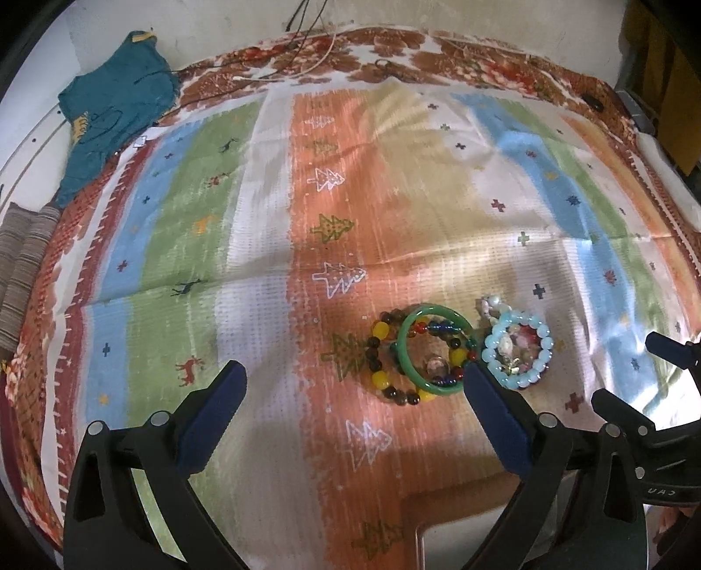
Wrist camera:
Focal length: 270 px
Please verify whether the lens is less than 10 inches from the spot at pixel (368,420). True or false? true
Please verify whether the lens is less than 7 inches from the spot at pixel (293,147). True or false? false
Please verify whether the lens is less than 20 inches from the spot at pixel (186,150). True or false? true
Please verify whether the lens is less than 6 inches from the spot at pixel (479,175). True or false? false
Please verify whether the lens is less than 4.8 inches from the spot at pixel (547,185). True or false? false
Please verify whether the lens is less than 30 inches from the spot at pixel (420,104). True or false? true
